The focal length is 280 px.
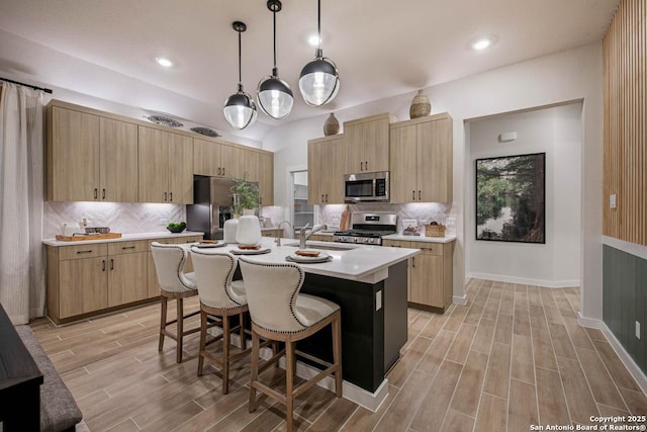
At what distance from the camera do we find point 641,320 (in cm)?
212

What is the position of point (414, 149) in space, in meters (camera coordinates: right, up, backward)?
(1.30, 0.95, -4.04)

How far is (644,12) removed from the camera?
2.10m

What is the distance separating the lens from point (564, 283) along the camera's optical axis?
15.4ft

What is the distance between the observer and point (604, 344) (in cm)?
274

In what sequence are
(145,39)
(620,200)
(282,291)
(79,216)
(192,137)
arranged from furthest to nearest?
(192,137) > (79,216) > (145,39) > (620,200) > (282,291)

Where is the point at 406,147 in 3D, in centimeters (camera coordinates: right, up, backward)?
(120, 99, -411)

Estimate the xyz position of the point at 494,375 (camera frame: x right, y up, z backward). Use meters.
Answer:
(1.35, -1.26, -2.25)

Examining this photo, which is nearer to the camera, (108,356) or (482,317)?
(108,356)

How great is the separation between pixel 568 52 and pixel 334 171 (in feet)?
10.7

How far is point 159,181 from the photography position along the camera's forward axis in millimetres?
4273

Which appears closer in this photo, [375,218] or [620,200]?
[620,200]

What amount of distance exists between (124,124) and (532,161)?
632 cm

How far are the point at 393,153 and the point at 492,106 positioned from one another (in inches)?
54.0

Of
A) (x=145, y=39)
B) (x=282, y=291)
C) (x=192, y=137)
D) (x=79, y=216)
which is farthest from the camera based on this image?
(x=192, y=137)

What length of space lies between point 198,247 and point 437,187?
306 centimetres

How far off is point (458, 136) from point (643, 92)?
192cm

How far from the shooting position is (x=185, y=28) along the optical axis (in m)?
2.92

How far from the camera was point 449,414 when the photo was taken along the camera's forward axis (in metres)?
1.83

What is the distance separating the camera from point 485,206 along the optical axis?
525 cm

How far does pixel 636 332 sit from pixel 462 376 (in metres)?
1.38

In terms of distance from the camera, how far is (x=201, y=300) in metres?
2.15

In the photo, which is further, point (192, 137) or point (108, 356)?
point (192, 137)
